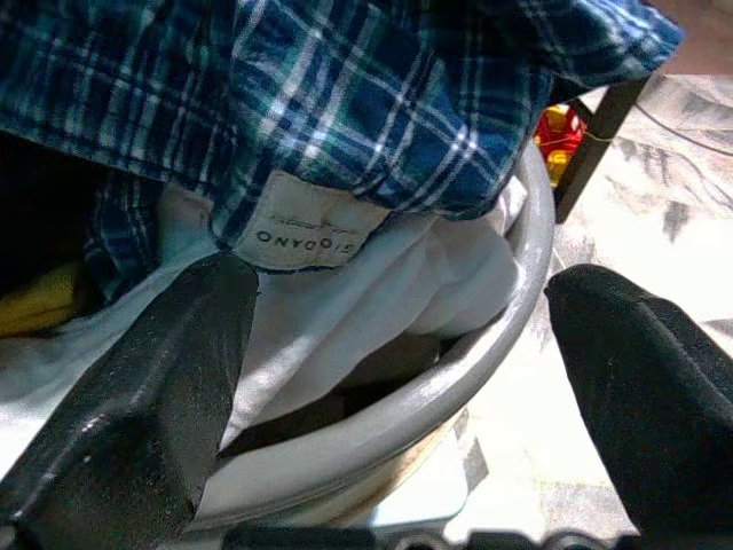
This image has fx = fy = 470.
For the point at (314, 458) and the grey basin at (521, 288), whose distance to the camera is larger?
the grey basin at (521, 288)
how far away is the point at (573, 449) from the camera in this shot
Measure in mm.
approximately 717 millimetres
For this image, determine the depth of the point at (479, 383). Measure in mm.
approximately 147 millimetres
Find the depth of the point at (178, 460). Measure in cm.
approximately 6.6 centimetres
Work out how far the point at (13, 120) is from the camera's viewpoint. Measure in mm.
approximately 106 millimetres
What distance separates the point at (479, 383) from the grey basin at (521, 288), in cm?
approximately 4.1 centimetres
